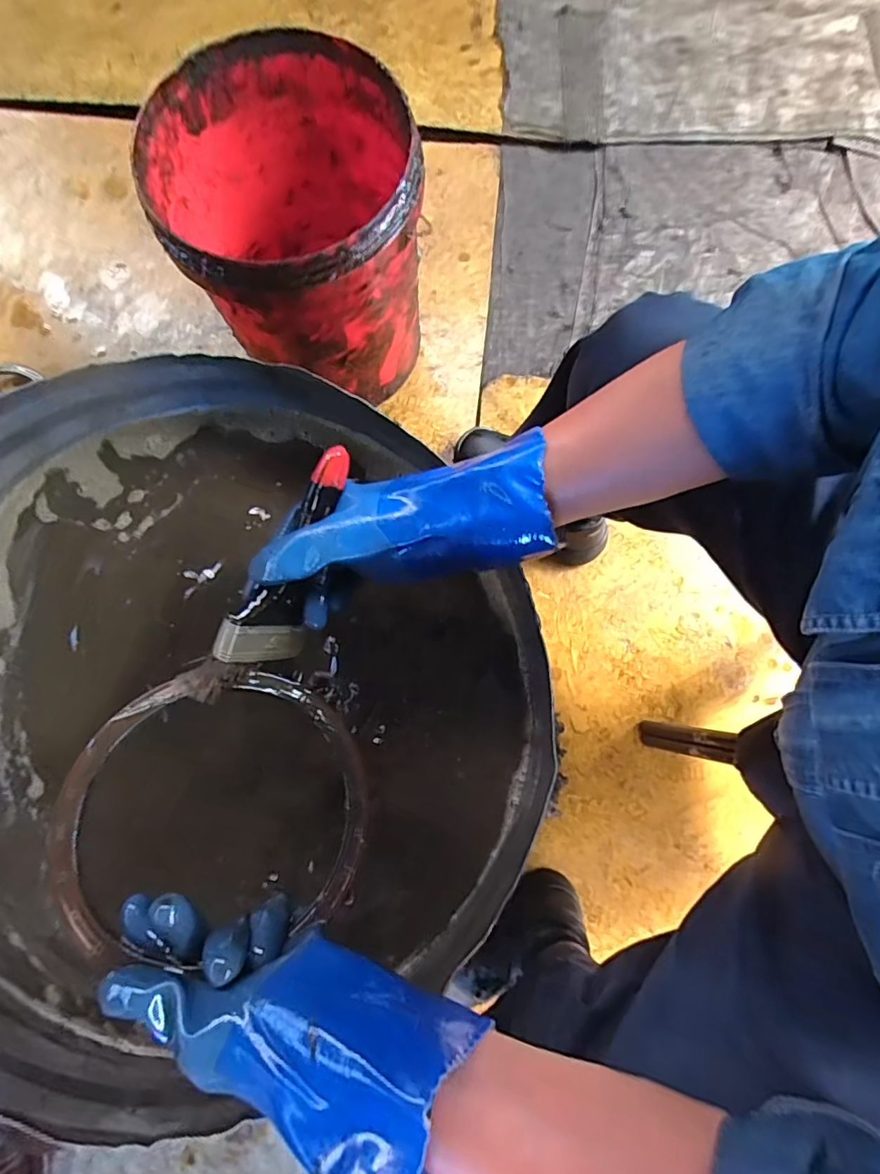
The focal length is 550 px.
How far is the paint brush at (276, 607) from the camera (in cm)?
40.0
